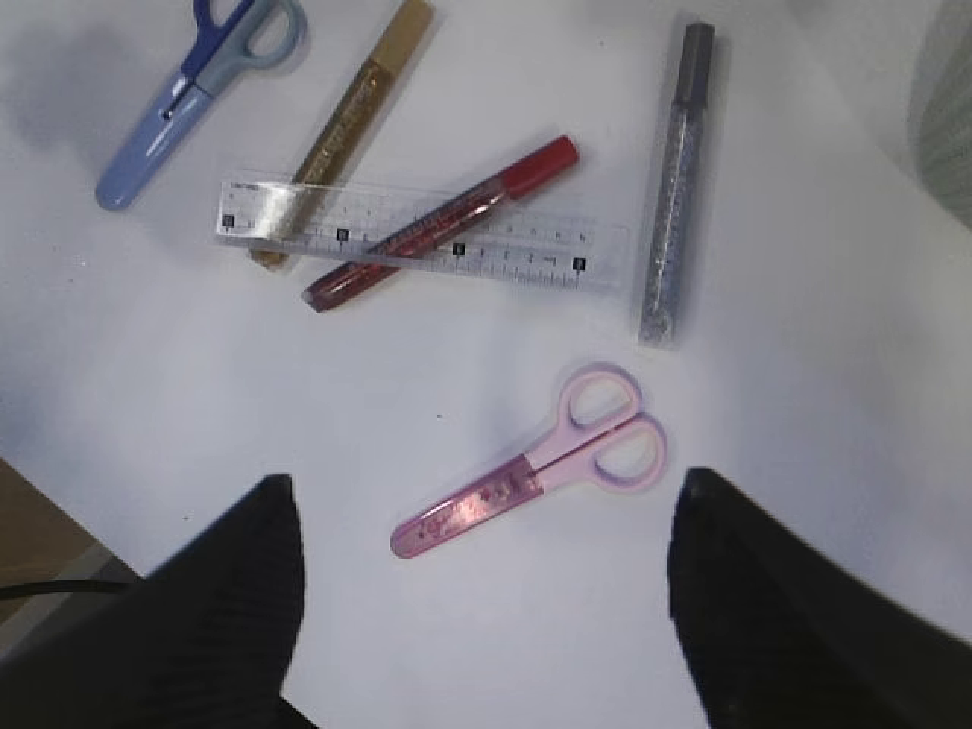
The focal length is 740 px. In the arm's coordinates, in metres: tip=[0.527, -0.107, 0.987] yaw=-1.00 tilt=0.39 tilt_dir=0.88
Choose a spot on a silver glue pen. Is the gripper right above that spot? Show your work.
Silver glue pen: at (684, 140)
Where the gripper would land: (532, 371)
Error right in the picture ≈ 0.062 m
Error up in the picture ≈ 0.095 m
Picture right, in the arm's axes = (cos(yaw), sin(yaw)) = (cos(-1.00), sin(-1.00)) = (0.540, -0.841)
Picture up, in the arm's axes = (-sin(yaw), cos(yaw)) = (0.841, 0.540)
Move = error right * picture right + error up * picture up = 0.062 * (0.540, -0.841) + 0.095 * (0.841, 0.540) = (0.113, -0.001) m
Goal = tip + move = (0.527, -0.107) + (0.113, -0.001) = (0.640, -0.108) m
Distance to move = sqrt(0.113^2 + (-0.001)^2) = 0.113 m
Lined up (within 0.02 m)? 0.113 >= 0.02, so no
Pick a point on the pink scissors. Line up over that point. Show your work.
Pink scissors: at (568, 451)
Where the gripper would land: (532, 371)
Error right in the picture ≈ 0.016 m
Error up in the picture ≈ -0.033 m
Picture right, in the arm's axes = (cos(yaw), sin(yaw)) = (cos(-1.00), sin(-1.00)) = (0.540, -0.841)
Picture up, in the arm's axes = (-sin(yaw), cos(yaw)) = (0.841, 0.540)
Move = error right * picture right + error up * picture up = 0.016 * (0.540, -0.841) + (-0.033) * (0.841, 0.540) = (-0.019, -0.031) m
Goal = tip + move = (0.527, -0.107) + (-0.019, -0.031) = (0.508, -0.138) m
Distance to move = sqrt((-0.019)^2 + (-0.031)^2) = 0.036 m
Already lined up (within 0.02 m)? 0.036 >= 0.02, so no
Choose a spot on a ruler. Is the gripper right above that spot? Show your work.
Ruler: at (521, 246)
Where the gripper would land: (532, 371)
Error right in the picture ≈ -0.003 m
Error up in the picture ≈ 0.052 m
Picture right, in the arm's axes = (cos(yaw), sin(yaw)) = (cos(-1.00), sin(-1.00)) = (0.540, -0.841)
Picture up, in the arm's axes = (-sin(yaw), cos(yaw)) = (0.841, 0.540)
Move = error right * picture right + error up * picture up = -0.003 * (0.540, -0.841) + 0.052 * (0.841, 0.540) = (0.042, 0.031) m
Goal = tip + move = (0.527, -0.107) + (0.042, 0.031) = (0.569, -0.076) m
Distance to move = sqrt(0.042^2 + 0.031^2) = 0.052 m
Lined up (within 0.02 m)? 0.052 >= 0.02, so no
